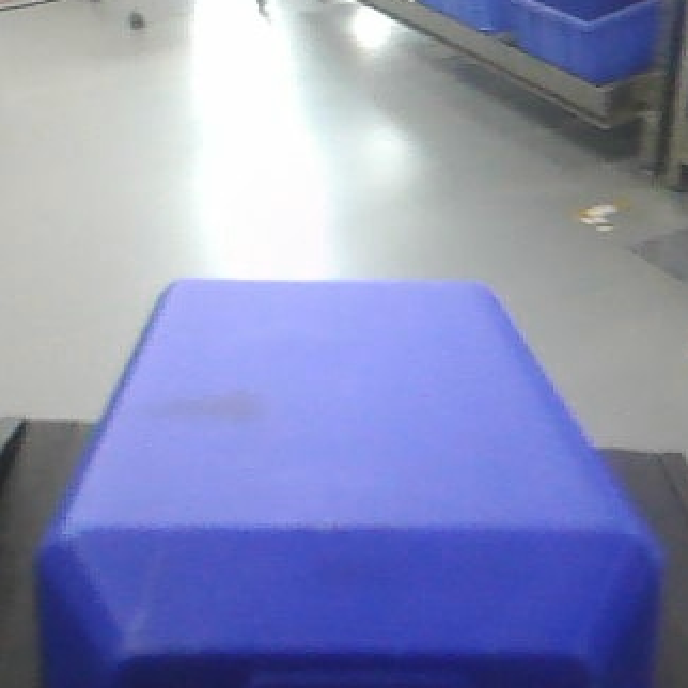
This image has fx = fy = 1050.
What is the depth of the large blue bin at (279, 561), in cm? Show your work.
True span ≈ 4.2 cm
Opposite edges: (39, 561), (659, 561)
Apparent span = 659 - 39 = 620 px
Depth = focal length * true span / apparent span = 1050 * 4.2 / 620 = 7.1 cm
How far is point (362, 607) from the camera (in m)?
0.07
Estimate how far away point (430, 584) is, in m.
0.07
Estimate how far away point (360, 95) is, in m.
3.08
